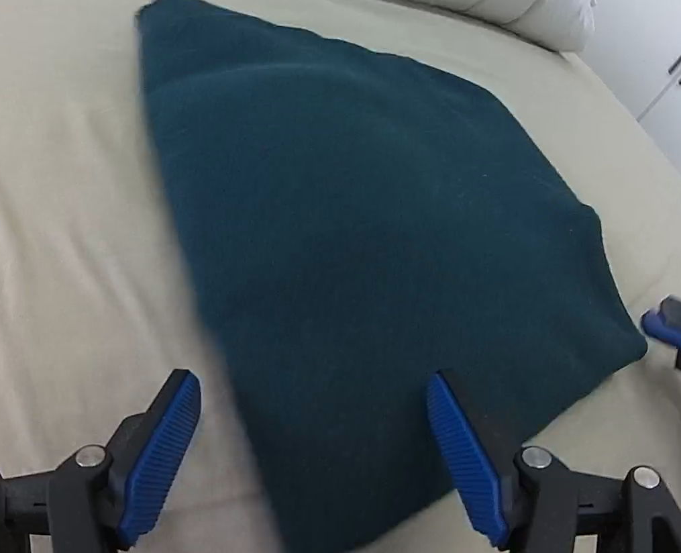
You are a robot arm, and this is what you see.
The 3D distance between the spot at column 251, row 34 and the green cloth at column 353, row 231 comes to 13.6 cm.
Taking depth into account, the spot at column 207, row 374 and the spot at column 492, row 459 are 8.8 cm apart.
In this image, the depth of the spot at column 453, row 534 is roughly 12.5 cm.
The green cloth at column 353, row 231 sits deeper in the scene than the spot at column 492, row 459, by 6.8 cm.
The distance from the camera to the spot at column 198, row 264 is 13.2 cm.
